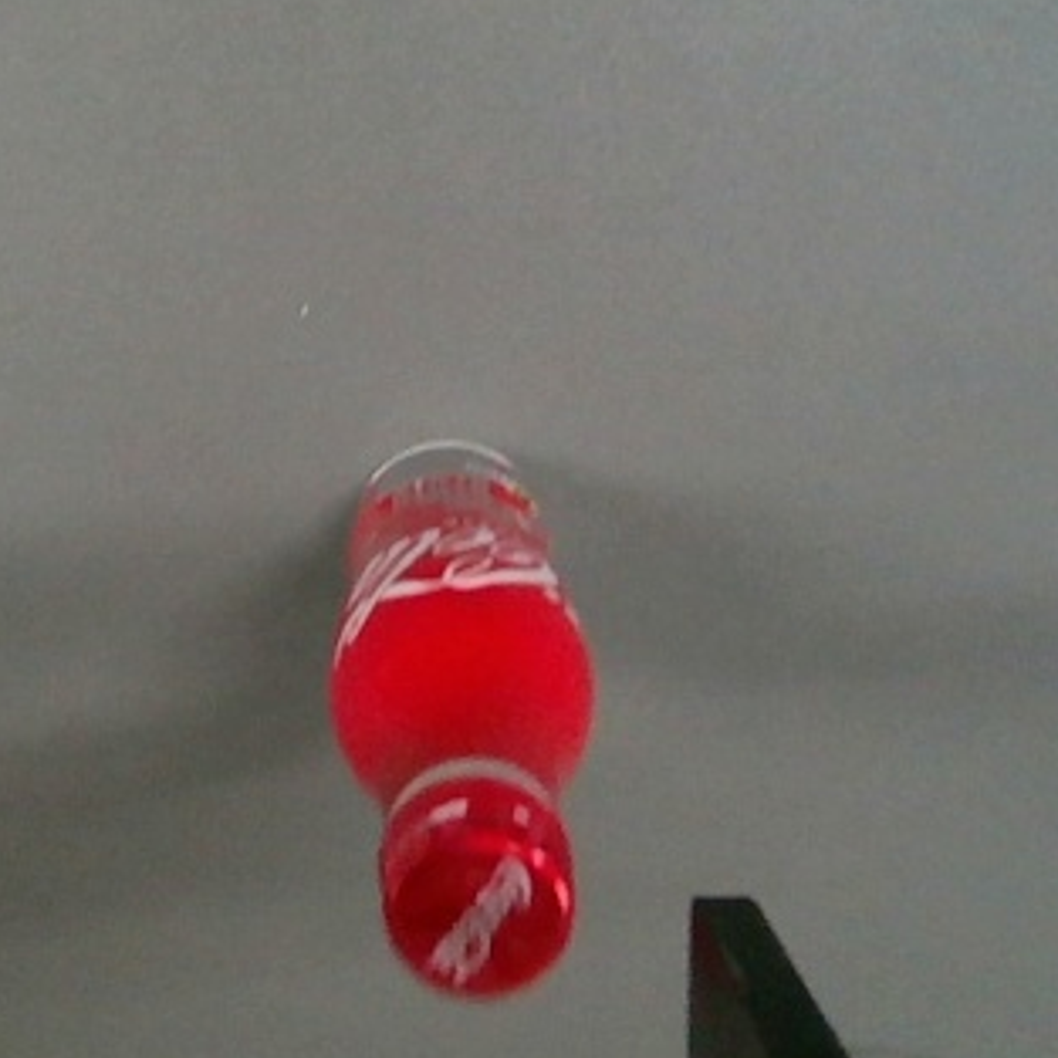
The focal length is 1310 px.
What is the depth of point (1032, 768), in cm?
37.0
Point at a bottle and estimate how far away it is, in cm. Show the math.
Pixel: (461, 674)
Edges: (332, 719), (589, 719)
Span in the image = 589 - 332 = 257 px
Actual span: about 4.7 cm
Depth = focal length * actual span / span in the image = 1310 * 4.7 / 257 = 24.0 cm
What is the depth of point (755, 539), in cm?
35.3
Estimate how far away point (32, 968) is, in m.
0.385
